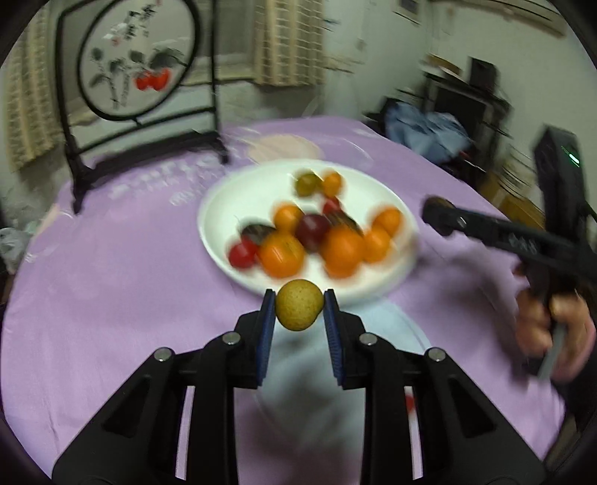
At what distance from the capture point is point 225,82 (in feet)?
2.763

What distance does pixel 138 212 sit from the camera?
0.290m

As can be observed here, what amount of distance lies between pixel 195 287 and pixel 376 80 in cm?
149.3

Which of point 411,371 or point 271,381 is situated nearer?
point 411,371

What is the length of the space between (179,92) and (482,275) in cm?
116.9

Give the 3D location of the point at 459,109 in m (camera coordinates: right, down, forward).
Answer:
(0.992, -0.784, 0.984)

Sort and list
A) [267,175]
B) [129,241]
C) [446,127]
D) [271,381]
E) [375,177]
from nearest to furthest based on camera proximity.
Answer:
[271,381] < [129,241] < [267,175] < [375,177] < [446,127]

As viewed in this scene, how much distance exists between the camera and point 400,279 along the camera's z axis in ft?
0.743

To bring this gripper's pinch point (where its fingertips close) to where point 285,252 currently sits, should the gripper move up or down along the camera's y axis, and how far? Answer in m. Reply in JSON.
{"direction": "up", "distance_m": 0.022}

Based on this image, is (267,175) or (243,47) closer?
(267,175)

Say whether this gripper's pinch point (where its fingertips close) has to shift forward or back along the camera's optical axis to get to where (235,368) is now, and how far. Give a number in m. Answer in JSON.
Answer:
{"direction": "back", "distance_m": 0.067}

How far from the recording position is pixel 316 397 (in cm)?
14.1

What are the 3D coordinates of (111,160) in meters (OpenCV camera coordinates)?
(-0.393, -0.159, 0.344)

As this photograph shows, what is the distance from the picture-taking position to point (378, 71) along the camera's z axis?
1088 mm

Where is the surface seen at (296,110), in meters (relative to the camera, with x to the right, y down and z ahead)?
(-0.009, -0.669, 1.085)

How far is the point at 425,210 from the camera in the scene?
171 millimetres

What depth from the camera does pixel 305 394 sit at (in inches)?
5.65

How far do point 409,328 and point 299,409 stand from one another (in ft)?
0.401

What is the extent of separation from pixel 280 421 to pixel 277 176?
0.313 m

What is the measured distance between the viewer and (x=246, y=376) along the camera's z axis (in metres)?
0.061

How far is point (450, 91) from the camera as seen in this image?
3.273 ft

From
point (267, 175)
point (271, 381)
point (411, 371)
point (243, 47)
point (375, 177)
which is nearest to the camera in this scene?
point (411, 371)

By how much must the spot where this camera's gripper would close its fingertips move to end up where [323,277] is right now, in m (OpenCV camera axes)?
(0.024, 0.004, 0.090)

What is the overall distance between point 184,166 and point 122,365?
367 millimetres

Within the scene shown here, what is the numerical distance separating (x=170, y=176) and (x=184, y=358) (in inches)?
15.16

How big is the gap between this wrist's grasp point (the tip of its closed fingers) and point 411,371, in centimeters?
8.0

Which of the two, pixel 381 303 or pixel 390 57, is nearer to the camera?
pixel 381 303
